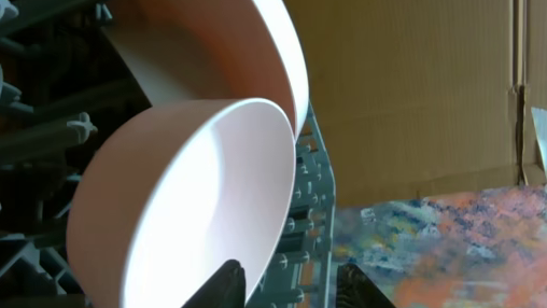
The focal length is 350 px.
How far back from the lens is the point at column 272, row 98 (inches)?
6.8 inches

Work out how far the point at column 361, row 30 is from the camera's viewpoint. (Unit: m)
0.605 metres

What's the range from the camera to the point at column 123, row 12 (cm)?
24.0 centimetres

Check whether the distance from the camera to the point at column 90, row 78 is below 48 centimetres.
yes

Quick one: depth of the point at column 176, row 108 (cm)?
12.6 centimetres

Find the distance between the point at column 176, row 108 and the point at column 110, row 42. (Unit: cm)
8.9 centimetres

